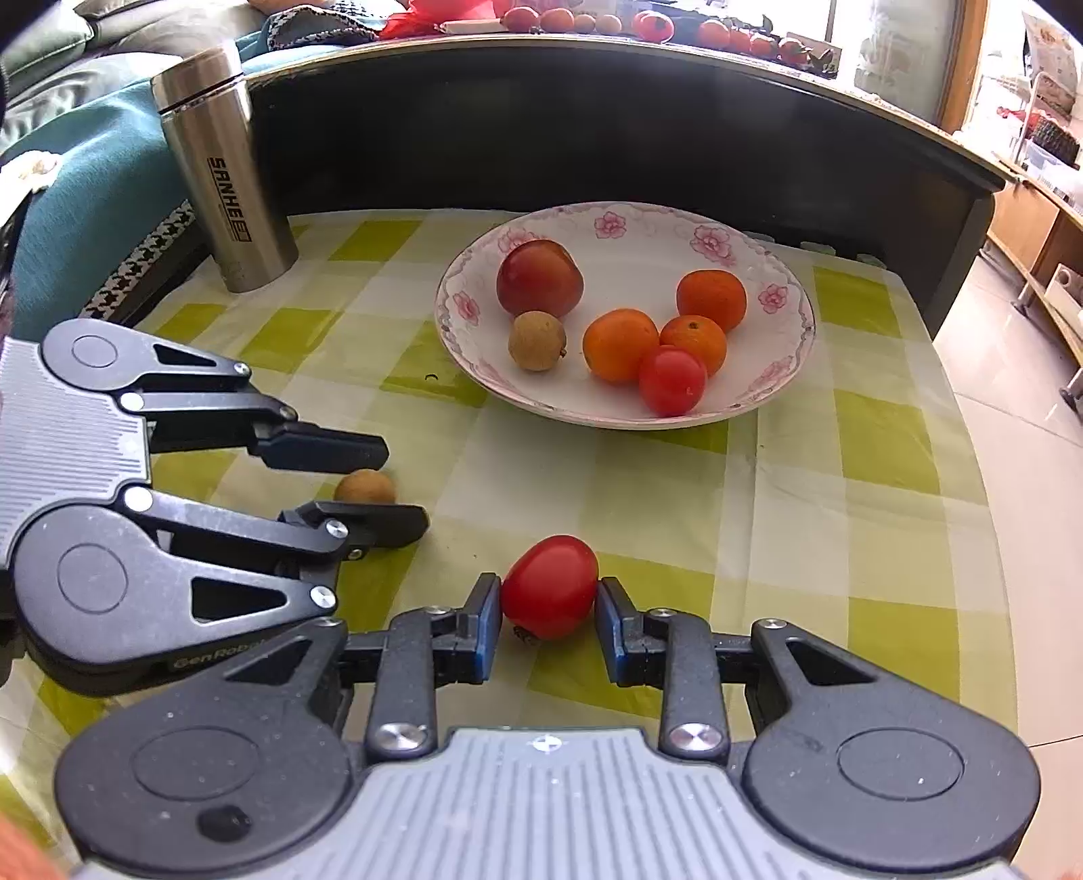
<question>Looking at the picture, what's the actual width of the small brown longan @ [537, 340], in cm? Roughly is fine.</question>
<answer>That'd be about 3 centimetres.</answer>
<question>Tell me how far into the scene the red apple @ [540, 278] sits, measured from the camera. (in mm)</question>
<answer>227 millimetres or so.</answer>
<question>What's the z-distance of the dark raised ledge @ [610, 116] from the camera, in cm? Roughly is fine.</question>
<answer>27 centimetres or so.</answer>
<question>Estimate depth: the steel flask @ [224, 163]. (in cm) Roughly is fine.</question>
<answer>Approximately 23 centimetres.</answer>
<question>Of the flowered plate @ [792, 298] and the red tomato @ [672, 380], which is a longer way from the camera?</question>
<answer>It's the flowered plate.</answer>
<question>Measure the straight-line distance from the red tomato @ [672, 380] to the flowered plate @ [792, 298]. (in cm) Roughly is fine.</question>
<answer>Roughly 10 centimetres in a straight line.</answer>
